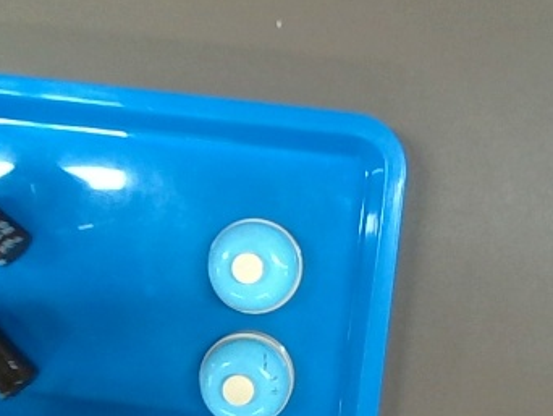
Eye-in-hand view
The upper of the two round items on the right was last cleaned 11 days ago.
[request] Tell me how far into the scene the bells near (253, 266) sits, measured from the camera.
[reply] The distance from the camera to the bells near (253, 266) comes out to 39 cm.
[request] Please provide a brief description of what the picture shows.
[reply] The picture shows a corner of a blue tray on a grey-brown surface, holding two light blue round objects with white centres and two partly visible black objects at the left edge.
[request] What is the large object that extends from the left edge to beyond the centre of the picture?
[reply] A blue tray
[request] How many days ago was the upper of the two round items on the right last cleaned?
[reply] It was last cleaned 11 days ago.
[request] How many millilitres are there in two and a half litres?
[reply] 2,500 millilitres
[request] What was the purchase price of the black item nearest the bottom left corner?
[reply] The price of that item cannot be determined from the photo.
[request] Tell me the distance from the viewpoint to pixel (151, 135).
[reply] The distance from the camera to pixel (151, 135) comes out to 45 cm.
